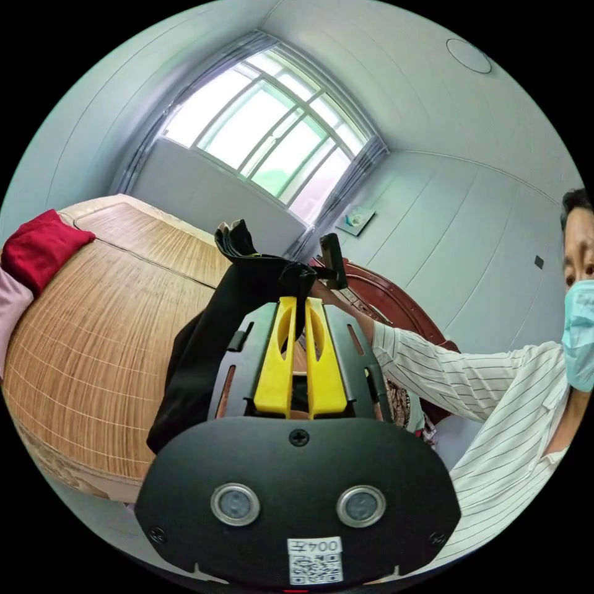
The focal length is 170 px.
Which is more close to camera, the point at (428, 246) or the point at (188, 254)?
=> The point at (188, 254)
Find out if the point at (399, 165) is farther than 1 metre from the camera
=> Yes
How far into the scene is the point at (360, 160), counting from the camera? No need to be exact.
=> 3.1 metres
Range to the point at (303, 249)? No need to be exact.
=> 3.7 metres
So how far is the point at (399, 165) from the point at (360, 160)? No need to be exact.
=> 0.9 metres
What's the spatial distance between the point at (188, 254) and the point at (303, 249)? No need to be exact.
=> 2.8 metres
